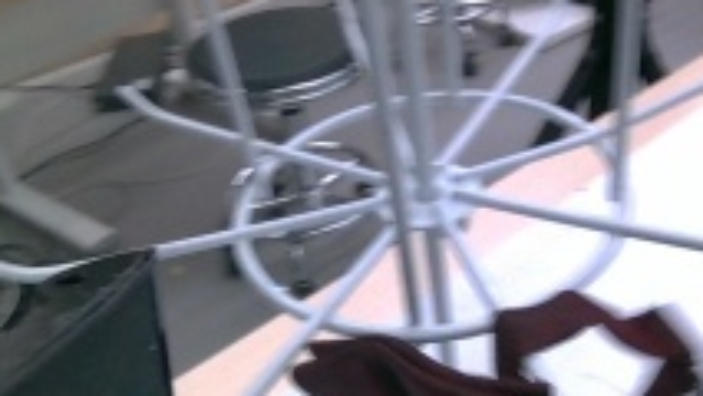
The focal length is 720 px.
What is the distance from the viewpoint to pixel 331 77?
3.833 ft

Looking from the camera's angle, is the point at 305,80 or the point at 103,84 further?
the point at 103,84

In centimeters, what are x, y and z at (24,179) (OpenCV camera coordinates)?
(-82.3, -4.1, 191.9)

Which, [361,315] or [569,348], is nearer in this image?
[569,348]

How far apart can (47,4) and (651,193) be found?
1546 millimetres

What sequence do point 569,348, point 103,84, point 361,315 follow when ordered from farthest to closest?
point 103,84 > point 361,315 > point 569,348

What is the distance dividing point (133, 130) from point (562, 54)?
1.26 meters

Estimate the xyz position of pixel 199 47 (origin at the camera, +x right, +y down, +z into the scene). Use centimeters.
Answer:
(-25.5, -25.5, 128.0)

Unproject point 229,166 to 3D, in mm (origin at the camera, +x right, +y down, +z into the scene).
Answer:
(-298, -74, 1834)

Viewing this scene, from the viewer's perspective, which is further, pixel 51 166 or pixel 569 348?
pixel 51 166

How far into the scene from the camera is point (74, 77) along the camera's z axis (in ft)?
7.84

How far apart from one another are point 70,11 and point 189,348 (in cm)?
85.2

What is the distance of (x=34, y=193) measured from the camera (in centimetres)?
173.5

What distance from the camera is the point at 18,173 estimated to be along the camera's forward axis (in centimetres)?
195.4

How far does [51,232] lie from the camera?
1659 millimetres

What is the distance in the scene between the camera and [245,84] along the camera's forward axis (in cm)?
114.8

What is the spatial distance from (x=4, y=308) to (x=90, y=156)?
547 mm

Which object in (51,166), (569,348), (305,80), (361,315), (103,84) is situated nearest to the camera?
(569,348)

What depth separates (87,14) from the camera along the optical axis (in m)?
1.77

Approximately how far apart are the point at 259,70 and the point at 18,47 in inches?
30.51

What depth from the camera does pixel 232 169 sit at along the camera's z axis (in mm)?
1822

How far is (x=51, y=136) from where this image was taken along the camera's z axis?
6.877 feet

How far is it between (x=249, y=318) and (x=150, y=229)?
37.8 cm
